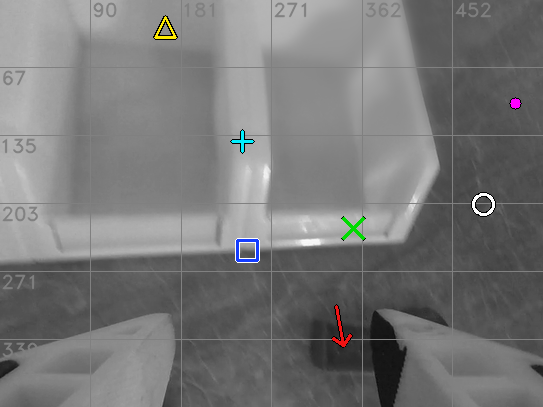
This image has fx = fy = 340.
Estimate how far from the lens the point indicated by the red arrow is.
Maybe 229 millimetres.
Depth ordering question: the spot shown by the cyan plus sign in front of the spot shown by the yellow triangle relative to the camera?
Yes
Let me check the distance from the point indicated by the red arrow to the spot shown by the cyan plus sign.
About 151 millimetres, straight-line.
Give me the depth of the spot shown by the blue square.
The spot shown by the blue square sits about 250 millimetres away.
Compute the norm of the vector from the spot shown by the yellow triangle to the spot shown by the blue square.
roughly 178 millimetres
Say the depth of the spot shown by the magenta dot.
Depth: 364 millimetres.
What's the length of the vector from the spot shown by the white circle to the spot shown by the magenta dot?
Looks like 134 millimetres.
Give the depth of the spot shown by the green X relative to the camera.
235 millimetres, roughly.
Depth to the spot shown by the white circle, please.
About 316 millimetres from the camera.
